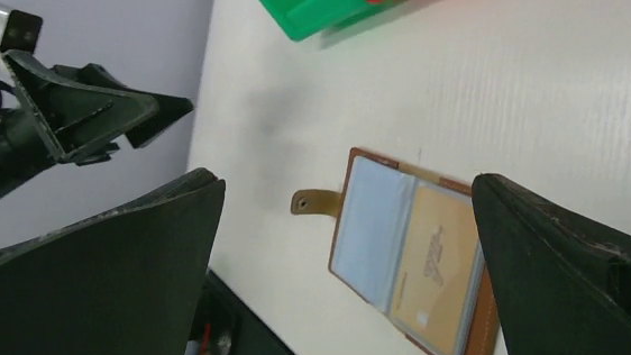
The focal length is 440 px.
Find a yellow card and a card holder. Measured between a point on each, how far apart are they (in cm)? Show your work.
Yellow card: at (440, 243), depth ≈ 26.2 cm
Card holder: at (405, 252), depth ≈ 28.2 cm
Gap in the image plane ≈ 2.2 cm
Depth gap = 28.2 − 26.2 = 2.0 cm
Straight-line distance = √(gap in the image plane² + depth gap²) = √(2.2² + 2.0²) = 3.0 cm
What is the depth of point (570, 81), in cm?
21.9
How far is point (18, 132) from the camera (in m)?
0.34
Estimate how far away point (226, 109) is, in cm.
58.9
